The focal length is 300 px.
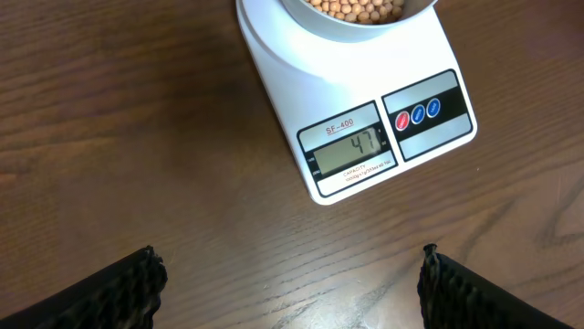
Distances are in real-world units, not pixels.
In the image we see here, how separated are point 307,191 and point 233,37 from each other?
0.140m

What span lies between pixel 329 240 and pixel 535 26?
0.905 feet

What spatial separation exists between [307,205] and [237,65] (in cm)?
12.7

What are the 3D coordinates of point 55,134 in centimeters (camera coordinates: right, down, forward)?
(-18.0, -2.3, 22.2)

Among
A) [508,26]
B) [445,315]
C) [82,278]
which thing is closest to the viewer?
[445,315]

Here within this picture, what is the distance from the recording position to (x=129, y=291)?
0.084 metres

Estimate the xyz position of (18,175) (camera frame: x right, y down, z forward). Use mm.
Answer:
(-204, 8, 217)

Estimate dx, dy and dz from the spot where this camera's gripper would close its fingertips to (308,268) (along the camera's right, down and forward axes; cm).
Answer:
(1.3, 4.9, 14.2)

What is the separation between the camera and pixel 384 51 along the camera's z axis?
0.743 ft

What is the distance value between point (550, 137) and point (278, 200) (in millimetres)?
256

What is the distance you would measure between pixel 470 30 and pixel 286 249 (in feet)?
0.834

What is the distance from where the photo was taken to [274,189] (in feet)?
0.781

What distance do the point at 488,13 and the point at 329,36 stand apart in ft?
0.612

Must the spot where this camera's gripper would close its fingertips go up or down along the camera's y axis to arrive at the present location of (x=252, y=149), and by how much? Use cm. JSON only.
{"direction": "up", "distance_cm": 4.6}

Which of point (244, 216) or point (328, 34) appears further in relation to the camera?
point (244, 216)

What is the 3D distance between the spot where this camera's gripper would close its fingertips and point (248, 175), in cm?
14.8

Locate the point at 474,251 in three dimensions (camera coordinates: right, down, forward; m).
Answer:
(0.156, 0.075, 0.254)

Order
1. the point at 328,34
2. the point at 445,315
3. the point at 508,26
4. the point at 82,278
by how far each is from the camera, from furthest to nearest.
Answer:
the point at 508,26 > the point at 82,278 > the point at 328,34 > the point at 445,315

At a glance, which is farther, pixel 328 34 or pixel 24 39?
pixel 24 39

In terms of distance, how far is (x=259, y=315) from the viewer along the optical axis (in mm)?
231

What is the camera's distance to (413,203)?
25.0 cm

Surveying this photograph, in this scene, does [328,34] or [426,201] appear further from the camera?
[426,201]

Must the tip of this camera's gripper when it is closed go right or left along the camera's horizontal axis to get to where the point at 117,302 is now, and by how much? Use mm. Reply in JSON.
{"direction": "left", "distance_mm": 46}

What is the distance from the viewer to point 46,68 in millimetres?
224

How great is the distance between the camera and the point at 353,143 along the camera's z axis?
228 millimetres

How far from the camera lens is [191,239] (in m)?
0.228

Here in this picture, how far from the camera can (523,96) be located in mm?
269
